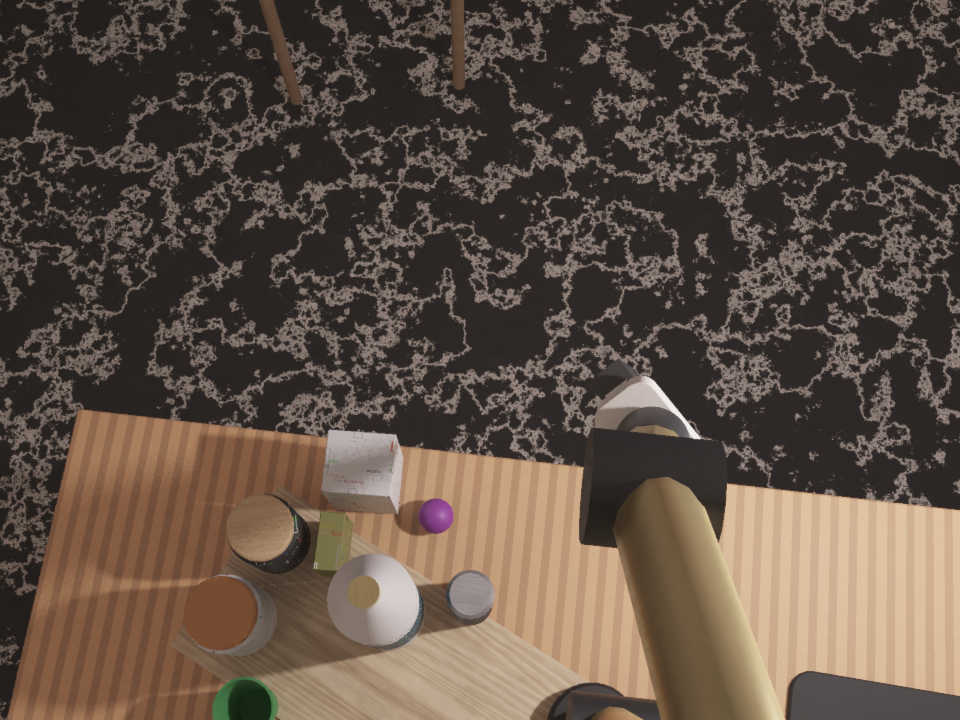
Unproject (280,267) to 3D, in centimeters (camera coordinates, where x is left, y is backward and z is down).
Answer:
(44.2, -239.4, -20.5)

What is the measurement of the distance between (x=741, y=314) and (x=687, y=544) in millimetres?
1804

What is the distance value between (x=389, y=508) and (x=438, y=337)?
107.8cm

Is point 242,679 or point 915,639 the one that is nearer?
point 242,679

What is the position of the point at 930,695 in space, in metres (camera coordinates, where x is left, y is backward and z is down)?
(-0.528, -1.268, 0.394)

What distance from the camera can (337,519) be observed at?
124.4 centimetres

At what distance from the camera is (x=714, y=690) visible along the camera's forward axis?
537mm

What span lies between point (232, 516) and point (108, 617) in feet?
0.774

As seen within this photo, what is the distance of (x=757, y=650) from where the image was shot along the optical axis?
57.7 centimetres

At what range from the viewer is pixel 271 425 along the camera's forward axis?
90.19 inches

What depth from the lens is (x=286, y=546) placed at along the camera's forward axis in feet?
3.954

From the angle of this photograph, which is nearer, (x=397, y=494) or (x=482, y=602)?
(x=482, y=602)

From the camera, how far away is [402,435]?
2.286 metres

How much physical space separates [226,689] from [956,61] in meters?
2.222

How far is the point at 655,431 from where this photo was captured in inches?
30.26

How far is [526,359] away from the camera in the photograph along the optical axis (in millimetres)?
2335

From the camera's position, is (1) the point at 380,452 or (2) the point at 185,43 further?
(2) the point at 185,43
